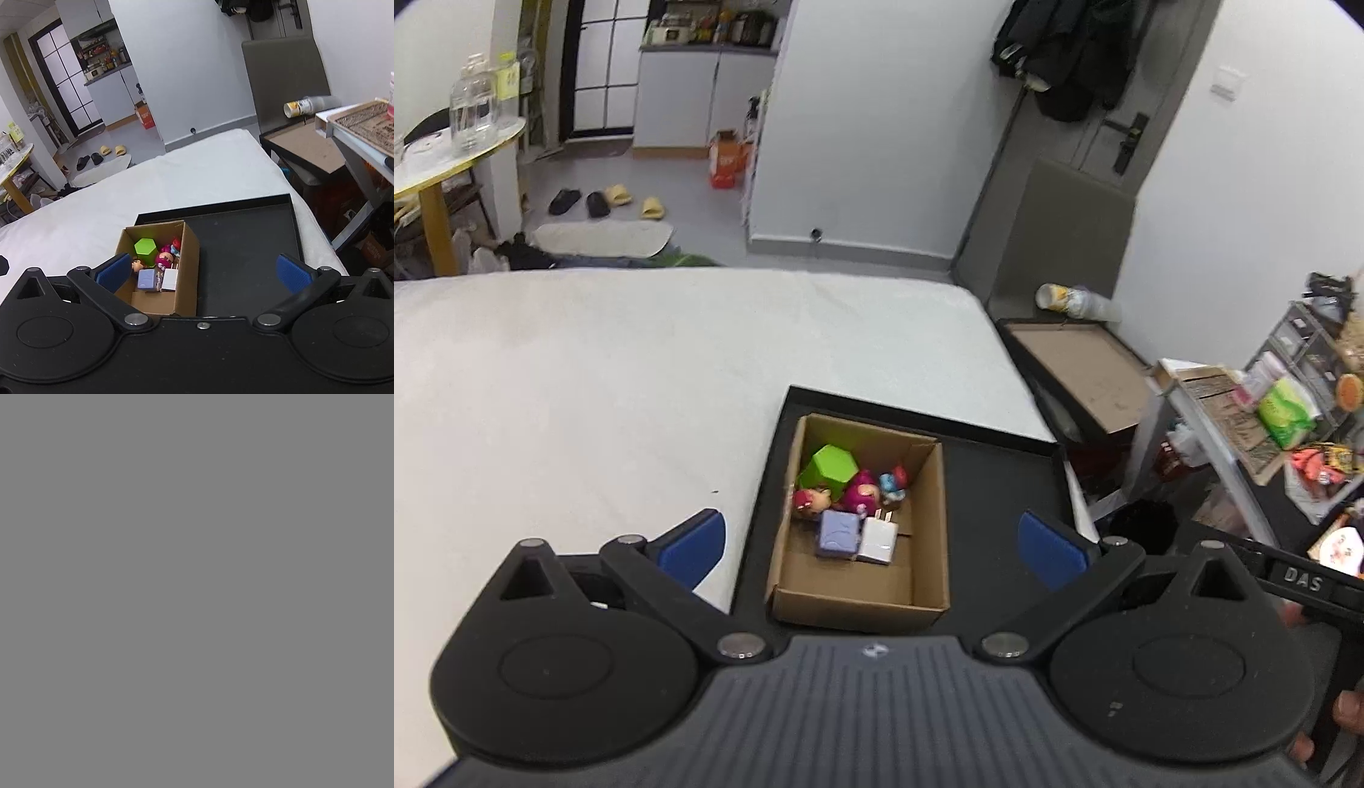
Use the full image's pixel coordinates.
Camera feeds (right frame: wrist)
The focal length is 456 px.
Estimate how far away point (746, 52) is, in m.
1.927
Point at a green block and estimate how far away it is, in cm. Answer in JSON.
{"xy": [830, 463], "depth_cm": 49.0}
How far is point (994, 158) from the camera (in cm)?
163.8
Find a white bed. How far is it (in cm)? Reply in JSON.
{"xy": [576, 388], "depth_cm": 54.1}
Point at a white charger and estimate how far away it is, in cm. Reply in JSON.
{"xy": [879, 535], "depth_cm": 48.2}
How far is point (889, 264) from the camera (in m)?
1.929
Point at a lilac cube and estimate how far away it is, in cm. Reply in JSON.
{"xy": [839, 533], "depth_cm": 45.0}
